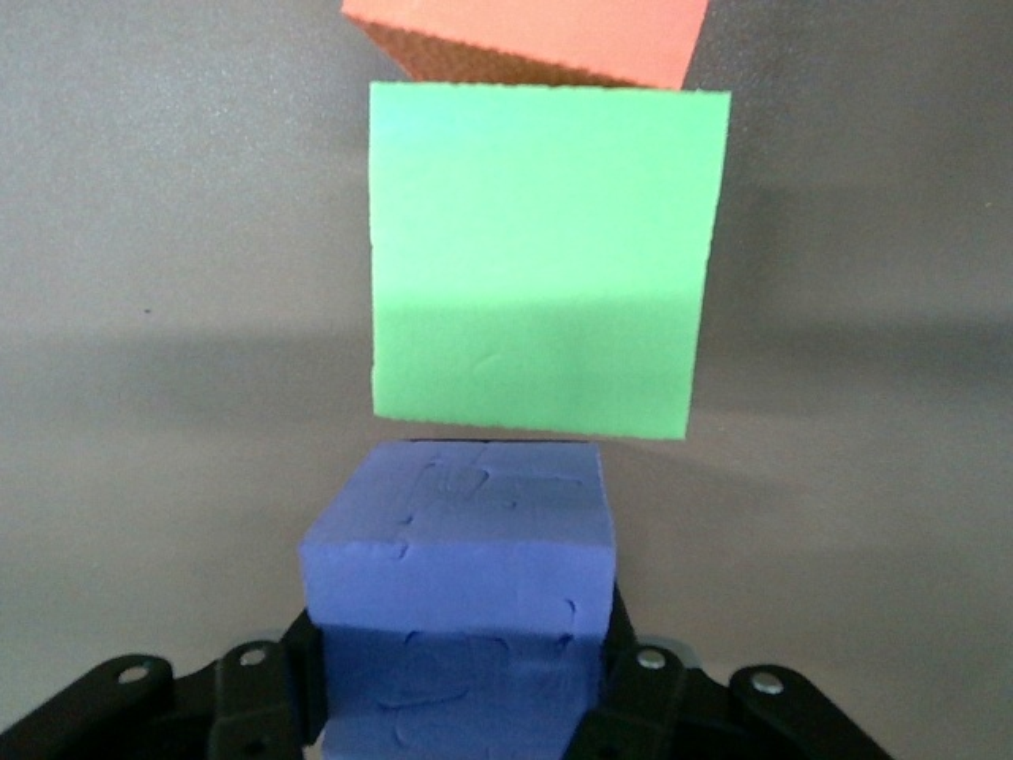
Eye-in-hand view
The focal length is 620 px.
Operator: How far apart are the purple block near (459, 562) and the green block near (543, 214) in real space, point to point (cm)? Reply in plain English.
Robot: It's about 6.7 cm.
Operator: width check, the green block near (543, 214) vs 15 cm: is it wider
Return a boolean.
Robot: false
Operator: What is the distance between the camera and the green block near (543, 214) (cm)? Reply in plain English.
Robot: 10.9 cm.
